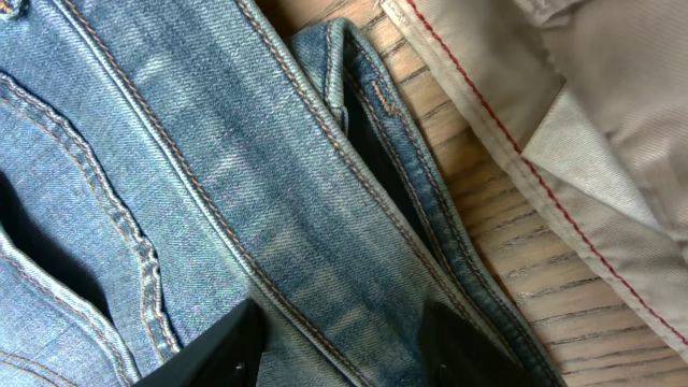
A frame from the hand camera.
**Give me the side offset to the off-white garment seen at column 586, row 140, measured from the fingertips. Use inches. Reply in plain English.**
In the left-right direction, the off-white garment seen at column 586, row 140 is displaced from the claw by 2.2 inches to the right.

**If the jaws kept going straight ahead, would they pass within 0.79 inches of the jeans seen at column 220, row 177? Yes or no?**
no

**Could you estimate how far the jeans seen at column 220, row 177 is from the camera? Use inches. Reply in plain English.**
Along the camera's viewing axis, the jeans seen at column 220, row 177 are 4.0 inches out.

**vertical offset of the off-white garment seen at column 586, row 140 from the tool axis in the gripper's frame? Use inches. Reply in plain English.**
In the end effector frame, the vertical misalignment between the approach axis and the off-white garment seen at column 586, row 140 is 2.0 inches up.

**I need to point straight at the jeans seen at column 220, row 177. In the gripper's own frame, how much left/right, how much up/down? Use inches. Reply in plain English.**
To line the gripper up with the jeans seen at column 220, row 177 in its own frame, it should move 1.4 inches to the left and 1.3 inches up.

